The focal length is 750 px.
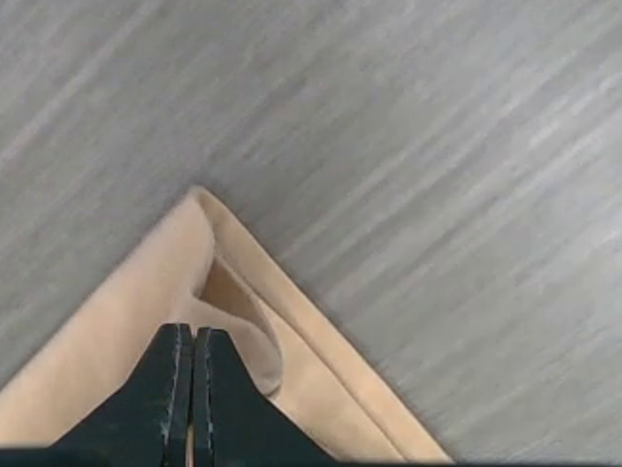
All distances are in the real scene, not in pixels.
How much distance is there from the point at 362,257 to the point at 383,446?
0.176 ft

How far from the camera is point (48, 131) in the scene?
20.0 cm

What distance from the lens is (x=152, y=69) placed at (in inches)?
7.66

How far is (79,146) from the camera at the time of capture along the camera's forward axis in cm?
20.1

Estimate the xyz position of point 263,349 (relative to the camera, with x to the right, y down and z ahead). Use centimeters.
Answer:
(-1.3, 3.1, 20.3)

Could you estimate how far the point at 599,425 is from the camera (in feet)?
0.680

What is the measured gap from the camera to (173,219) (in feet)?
0.659

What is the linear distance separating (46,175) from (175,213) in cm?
3.9

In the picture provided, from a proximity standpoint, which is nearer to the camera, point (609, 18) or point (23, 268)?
point (609, 18)

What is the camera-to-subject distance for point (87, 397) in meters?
0.212

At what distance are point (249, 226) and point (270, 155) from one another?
0.065ft

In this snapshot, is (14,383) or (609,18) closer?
(609,18)

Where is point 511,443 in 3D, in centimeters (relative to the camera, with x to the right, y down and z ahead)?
(5.4, 5.7, 21.0)

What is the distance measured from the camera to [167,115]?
19.7cm

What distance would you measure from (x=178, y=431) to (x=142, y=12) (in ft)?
0.438

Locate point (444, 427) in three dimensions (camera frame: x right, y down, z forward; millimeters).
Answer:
(36, 53, 211)

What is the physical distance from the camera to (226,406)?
0.098 metres

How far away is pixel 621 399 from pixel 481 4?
0.351 feet

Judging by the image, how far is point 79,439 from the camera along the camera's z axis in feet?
0.279

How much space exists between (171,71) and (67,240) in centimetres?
5.6
